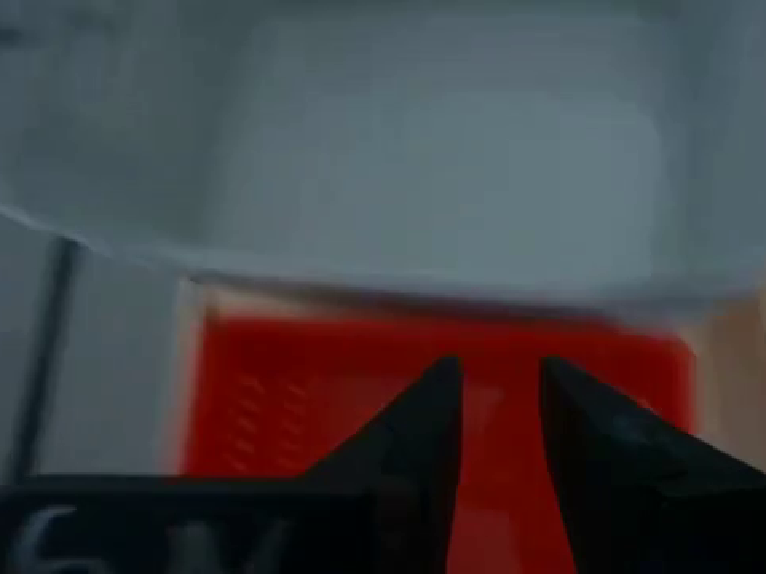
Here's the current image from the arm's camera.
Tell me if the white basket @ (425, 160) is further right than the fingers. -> no
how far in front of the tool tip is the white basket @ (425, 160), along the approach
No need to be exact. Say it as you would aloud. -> seven inches
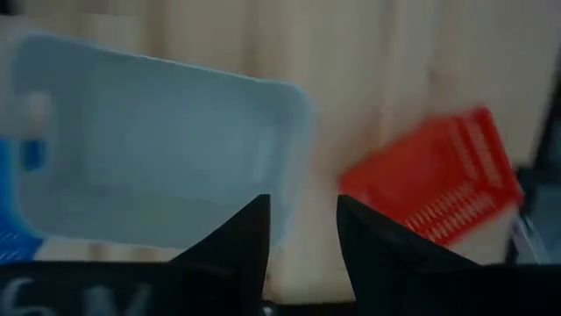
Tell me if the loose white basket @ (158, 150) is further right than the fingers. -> no
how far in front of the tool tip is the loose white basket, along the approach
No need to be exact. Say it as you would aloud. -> six inches
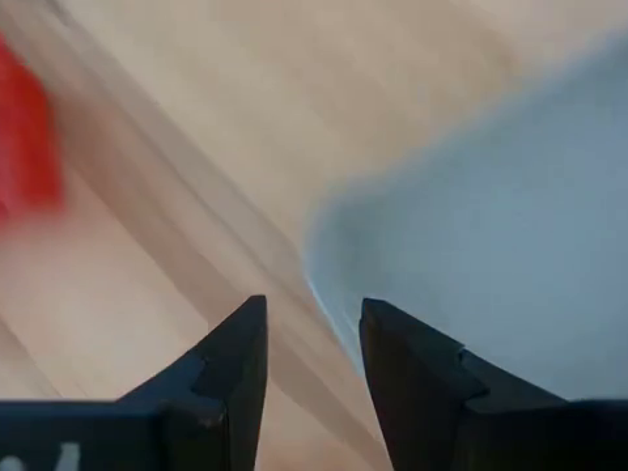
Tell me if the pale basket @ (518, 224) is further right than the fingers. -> yes
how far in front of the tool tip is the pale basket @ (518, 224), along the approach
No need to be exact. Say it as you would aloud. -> four inches
